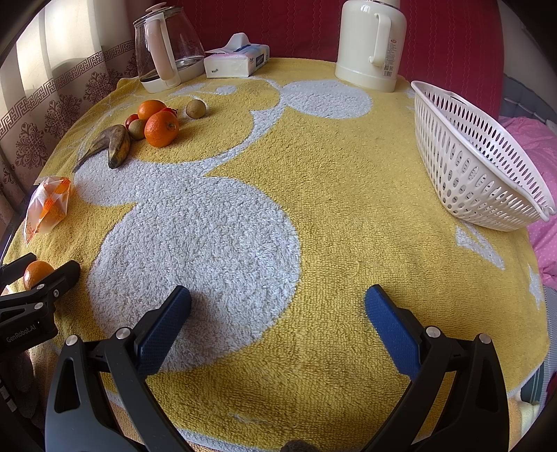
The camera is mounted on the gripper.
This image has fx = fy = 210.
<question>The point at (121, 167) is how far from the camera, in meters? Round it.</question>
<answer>From the viewpoint of this photo, the point at (121, 167) is 0.18 m away.</answer>
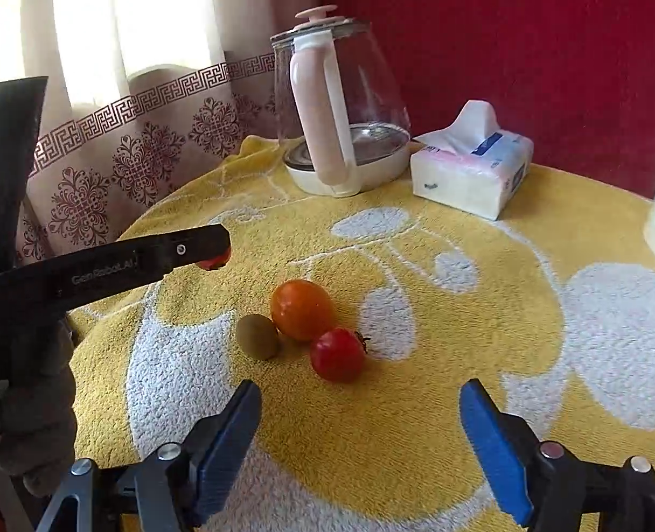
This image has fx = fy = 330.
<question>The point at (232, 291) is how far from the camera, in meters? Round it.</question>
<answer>From the viewpoint of this photo, the point at (232, 291) is 0.25 m away.</answer>
